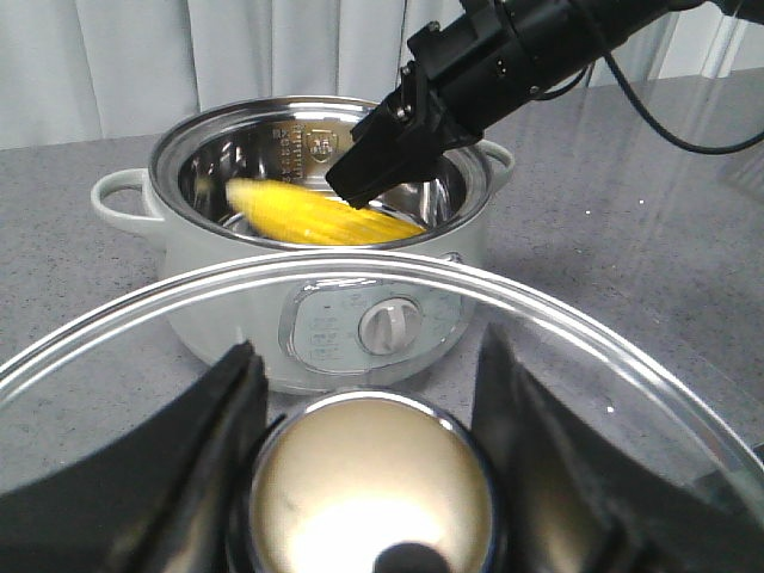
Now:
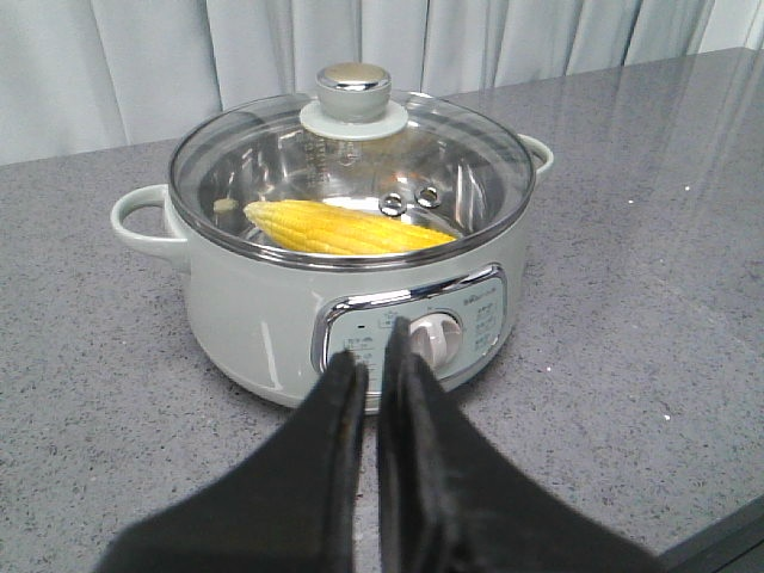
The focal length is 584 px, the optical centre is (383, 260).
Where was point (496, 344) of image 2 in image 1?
[454, 332]
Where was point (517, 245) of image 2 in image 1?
[477, 239]
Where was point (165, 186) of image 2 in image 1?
[145, 171]
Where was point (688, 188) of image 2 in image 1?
[642, 201]
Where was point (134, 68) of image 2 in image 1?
[113, 64]
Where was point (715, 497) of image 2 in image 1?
hidden
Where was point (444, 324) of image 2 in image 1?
[405, 308]
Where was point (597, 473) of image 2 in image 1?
hidden
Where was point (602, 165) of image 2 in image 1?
[563, 177]
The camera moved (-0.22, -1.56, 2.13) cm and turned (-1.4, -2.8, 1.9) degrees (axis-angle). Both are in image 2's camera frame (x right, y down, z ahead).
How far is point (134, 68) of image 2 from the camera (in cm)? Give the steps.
Match in image 1: (113, 64)
Lens distortion: small
With the camera's turn undone = (113, 64) rotated by (1.4, 2.8, -1.9) degrees = (138, 61)
Shift in y = 61 - 68 = -7 px, too small to triangulate
Depth by eye: about 65.6 cm
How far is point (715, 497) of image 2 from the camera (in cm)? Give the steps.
Match in image 1: hidden, so can't triangulate
Depth by eye: about 34.7 cm
